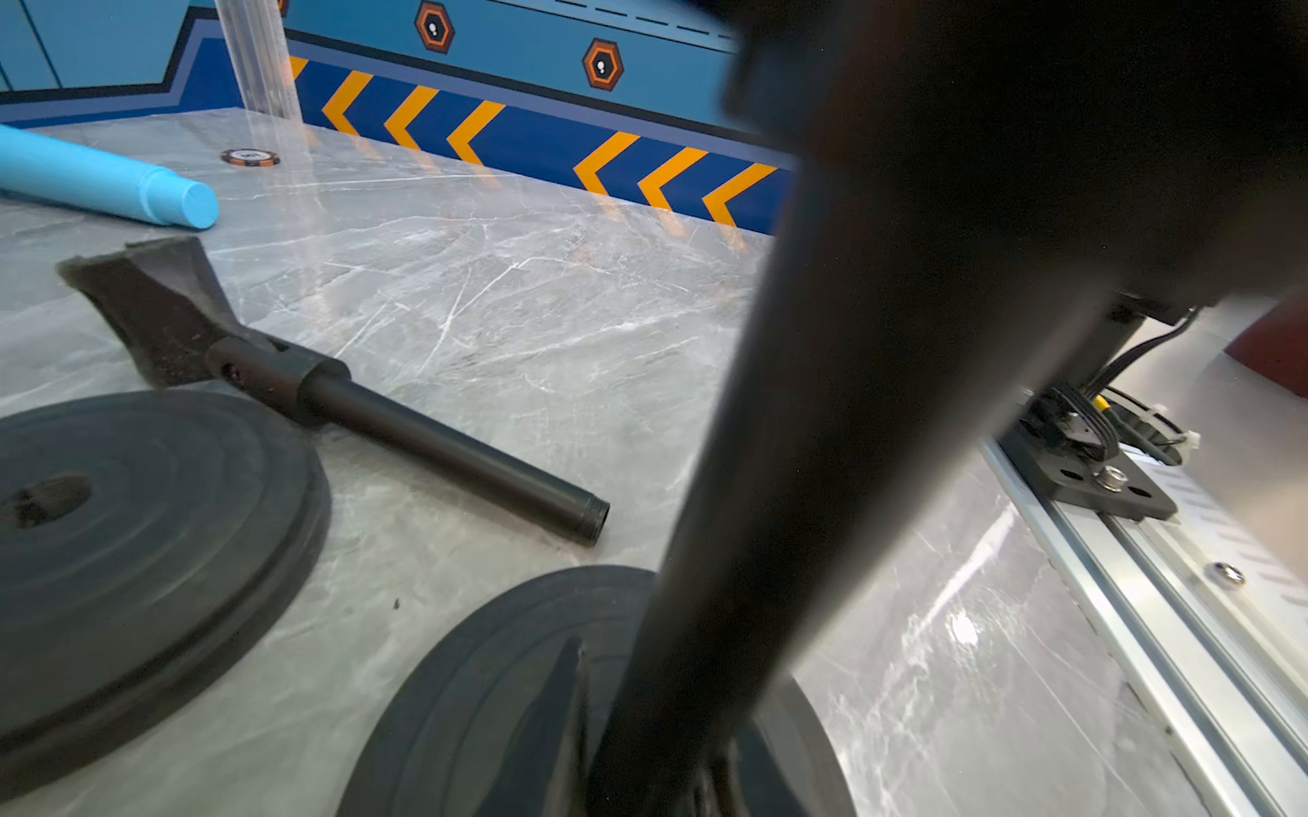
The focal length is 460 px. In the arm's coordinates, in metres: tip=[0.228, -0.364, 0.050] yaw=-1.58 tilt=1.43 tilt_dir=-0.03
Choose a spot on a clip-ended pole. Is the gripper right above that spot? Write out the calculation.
Clip-ended pole: at (437, 440)
Spot straight below the gripper: (616, 744)
Error right in the picture ~ -0.069 m
Error up in the picture ~ 0.074 m
Picture right, in the arm's axes = (cos(yaw), sin(yaw)) = (cos(-1.58), sin(-1.58)) = (-0.009, -1.000)
Picture up, in the arm's axes = (-sin(yaw), cos(yaw)) = (1.000, -0.009)
Move = error right * picture right + error up * picture up = -0.069 * (-0.009, -1.000) + 0.074 * (1.000, -0.009) = (0.075, 0.068) m
Target = tip + move = (0.228, -0.364) + (0.075, 0.068) = (0.303, -0.296) m
Distance to move = sqrt(0.075**2 + 0.068**2) = 0.101 m
Lined up (within 0.02 m)? 0.101 >= 0.02, so no
